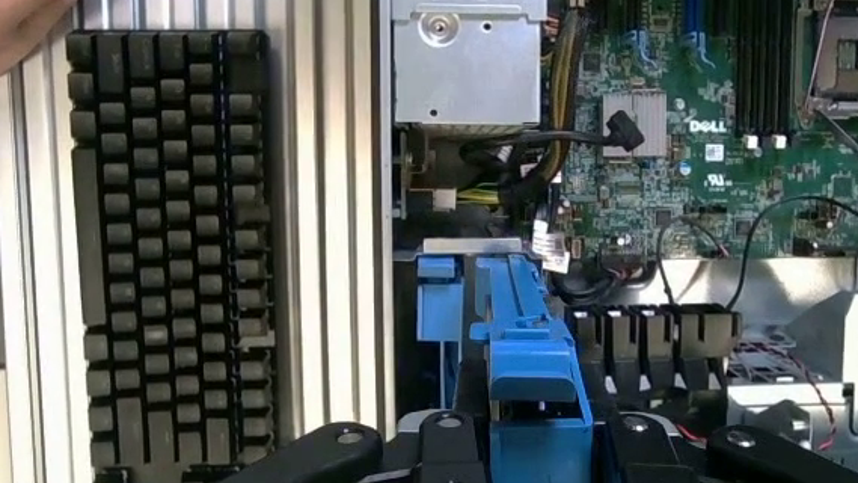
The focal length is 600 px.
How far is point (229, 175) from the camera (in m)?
0.382
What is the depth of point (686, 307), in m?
0.364
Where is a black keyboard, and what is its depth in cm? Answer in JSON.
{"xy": [169, 104], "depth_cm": 37.4}
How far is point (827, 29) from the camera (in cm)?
41.3
